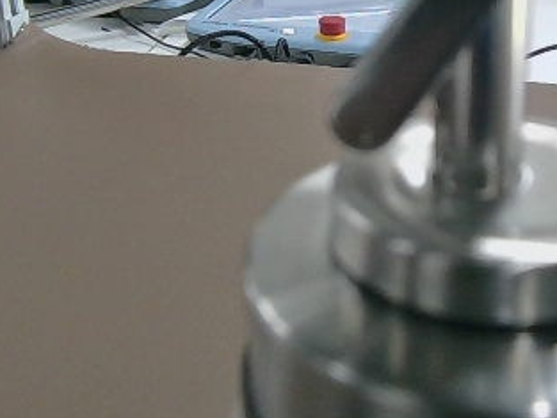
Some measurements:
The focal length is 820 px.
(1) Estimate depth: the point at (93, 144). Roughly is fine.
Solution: 51 cm
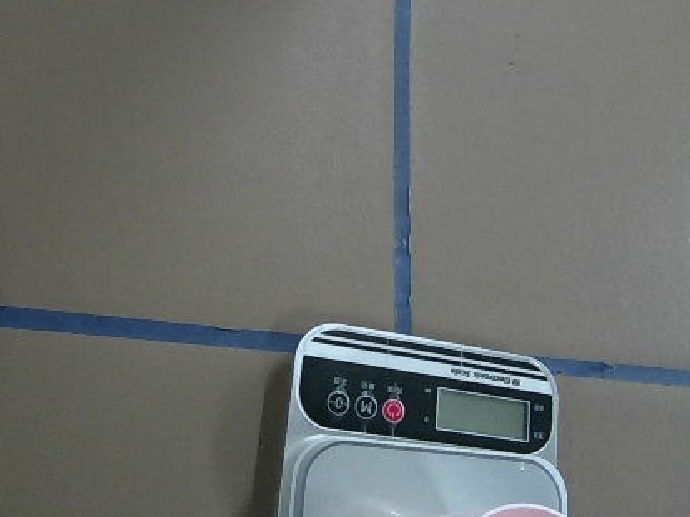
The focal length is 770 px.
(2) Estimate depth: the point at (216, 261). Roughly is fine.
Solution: 39 cm
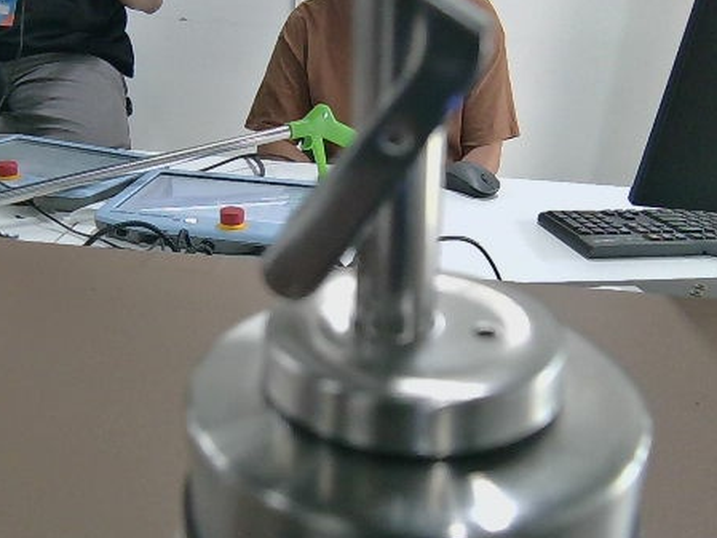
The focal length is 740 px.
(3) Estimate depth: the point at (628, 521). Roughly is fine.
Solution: 13 cm
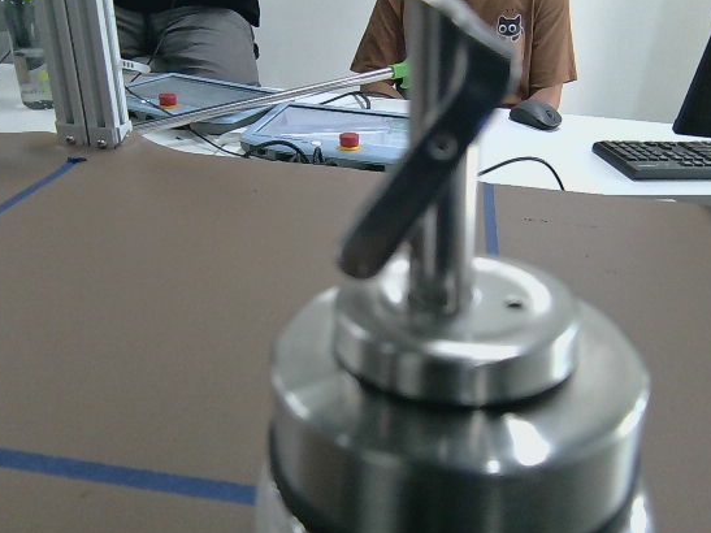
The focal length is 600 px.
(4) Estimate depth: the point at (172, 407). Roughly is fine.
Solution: 31 cm
